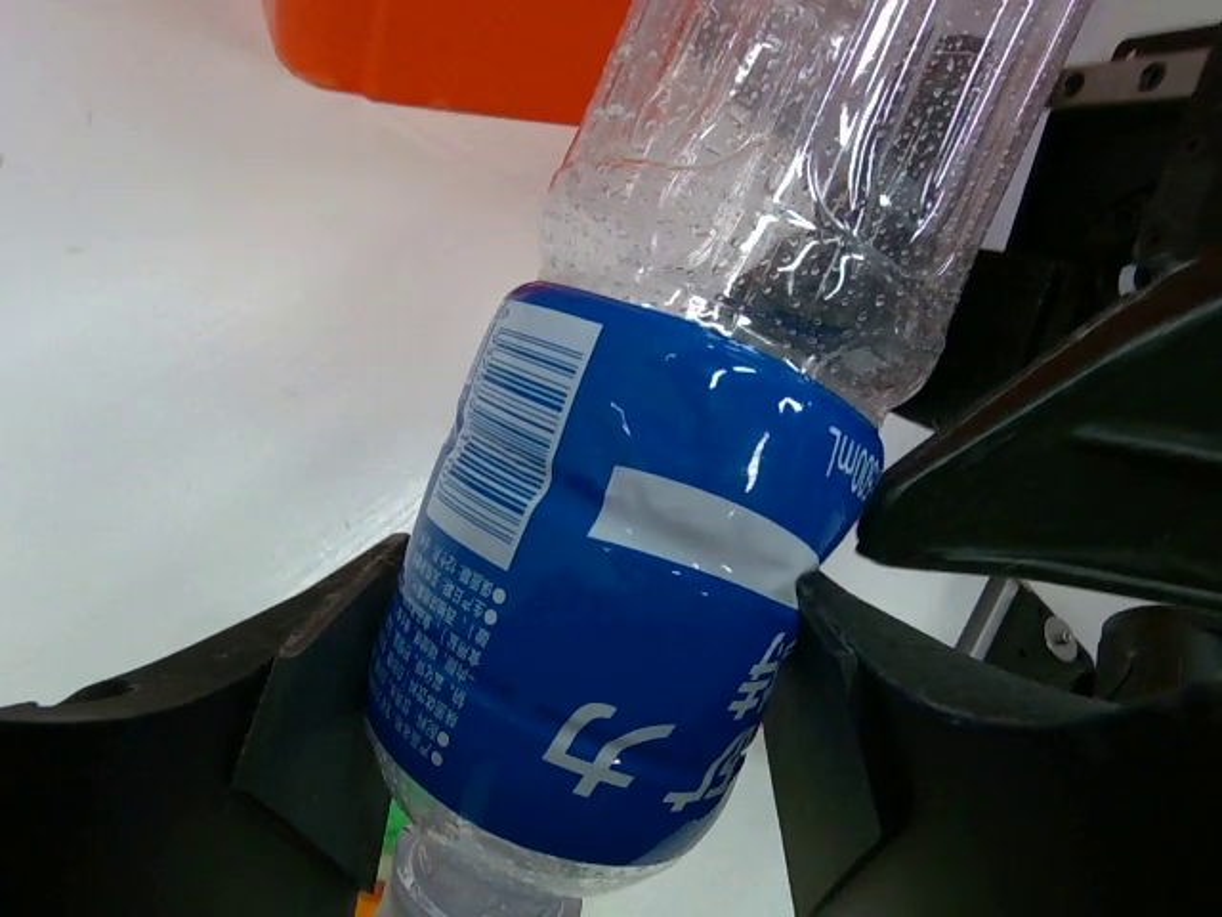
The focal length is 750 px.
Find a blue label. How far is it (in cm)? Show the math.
Location: (642, 478)
Endpoints: (483, 828), (715, 334)
Apparent size = sqrt((715 - 483)**2 + (828 - 334)**2) = 546 px
Actual size ~ 7.0 cm
Distance = focal length * actual size / apparent size = 750 * 7.0 / 546 = 9.6 cm
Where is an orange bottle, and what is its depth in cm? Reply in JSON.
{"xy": [506, 58], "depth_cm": 41.5}
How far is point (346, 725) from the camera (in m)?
0.104
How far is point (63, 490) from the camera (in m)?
0.282
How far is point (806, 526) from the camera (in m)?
0.097
